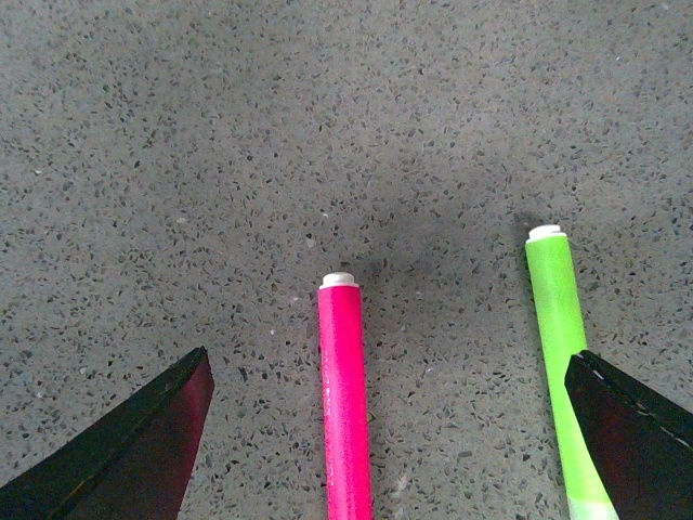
In image terms, is the pink pen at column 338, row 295 left of the end effector? Yes or no?
Answer: Yes.
Estimate the camera's range to the pink pen. Reply in plain English.
Answer: Looks like 15.2 centimetres.
